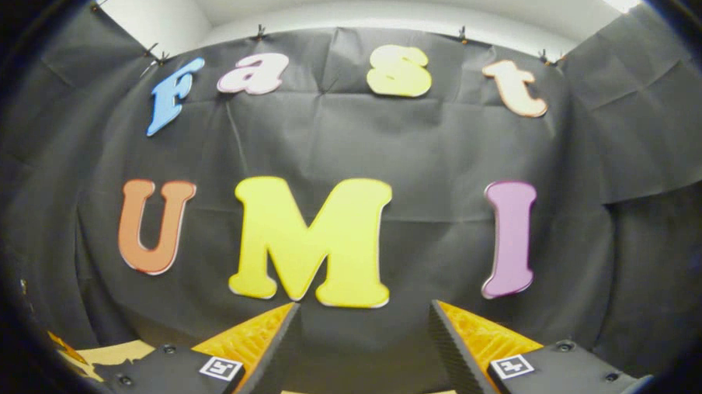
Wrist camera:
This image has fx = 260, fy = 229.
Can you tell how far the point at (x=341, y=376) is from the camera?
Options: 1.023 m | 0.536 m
0.536 m
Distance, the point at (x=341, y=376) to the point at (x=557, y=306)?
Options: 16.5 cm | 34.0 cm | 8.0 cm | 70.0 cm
70.0 cm
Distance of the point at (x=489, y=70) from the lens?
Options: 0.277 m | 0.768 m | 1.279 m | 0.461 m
0.768 m
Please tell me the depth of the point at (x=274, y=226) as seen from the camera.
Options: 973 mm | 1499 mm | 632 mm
632 mm
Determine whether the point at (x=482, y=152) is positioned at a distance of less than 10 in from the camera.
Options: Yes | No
No
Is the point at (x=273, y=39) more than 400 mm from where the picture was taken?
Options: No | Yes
Yes
